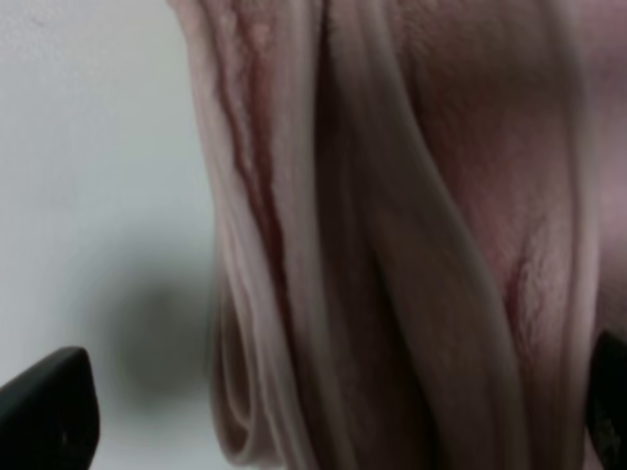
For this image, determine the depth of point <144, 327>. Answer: About 16.4 centimetres.
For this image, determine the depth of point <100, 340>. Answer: About 16.0 centimetres.
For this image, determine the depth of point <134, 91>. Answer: About 15.0 centimetres.
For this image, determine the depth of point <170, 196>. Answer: About 15.9 centimetres.
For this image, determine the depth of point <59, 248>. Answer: About 15.2 centimetres.
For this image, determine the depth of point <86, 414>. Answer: About 11.9 centimetres.
